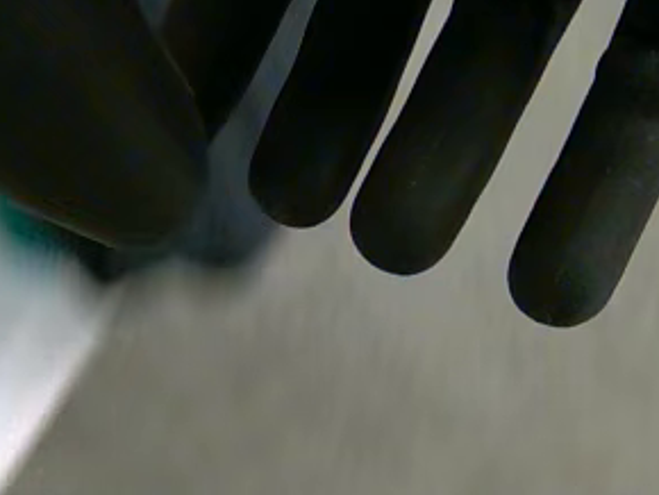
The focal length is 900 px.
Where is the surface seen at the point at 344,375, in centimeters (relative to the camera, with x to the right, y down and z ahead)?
(1.3, 12.1, 83.7)

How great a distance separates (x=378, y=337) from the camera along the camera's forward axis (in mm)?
811

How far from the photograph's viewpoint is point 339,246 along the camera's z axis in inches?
30.60

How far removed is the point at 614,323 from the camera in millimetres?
758

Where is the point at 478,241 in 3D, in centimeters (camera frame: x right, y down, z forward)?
(12.1, -0.4, 74.4)

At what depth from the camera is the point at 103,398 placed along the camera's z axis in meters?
0.92

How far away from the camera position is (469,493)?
0.87m

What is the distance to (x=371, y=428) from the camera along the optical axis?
2.819ft

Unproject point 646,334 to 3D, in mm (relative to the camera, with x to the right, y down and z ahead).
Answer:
(264, 74, 756)

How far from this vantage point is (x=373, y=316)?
31.57 inches

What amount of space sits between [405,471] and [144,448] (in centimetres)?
28.1

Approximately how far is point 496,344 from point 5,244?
0.57 meters

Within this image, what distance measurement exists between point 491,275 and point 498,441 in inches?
7.01

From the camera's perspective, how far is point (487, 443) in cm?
84.0

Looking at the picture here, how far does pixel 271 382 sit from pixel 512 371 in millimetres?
227

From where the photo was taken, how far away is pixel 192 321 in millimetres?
849
